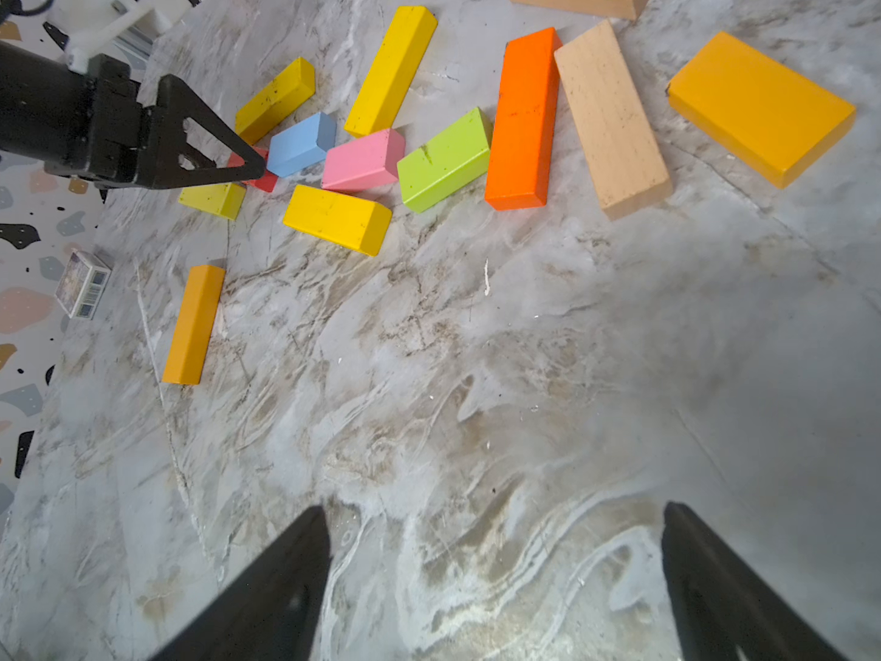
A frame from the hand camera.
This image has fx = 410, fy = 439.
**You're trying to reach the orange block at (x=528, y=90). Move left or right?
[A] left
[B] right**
B

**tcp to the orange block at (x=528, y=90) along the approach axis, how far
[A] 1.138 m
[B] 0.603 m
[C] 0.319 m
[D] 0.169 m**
D

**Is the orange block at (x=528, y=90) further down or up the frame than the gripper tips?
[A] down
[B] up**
B

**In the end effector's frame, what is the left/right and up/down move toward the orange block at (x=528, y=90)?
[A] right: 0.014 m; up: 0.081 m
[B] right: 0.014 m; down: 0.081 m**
A

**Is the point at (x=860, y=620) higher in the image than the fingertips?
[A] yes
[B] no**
B

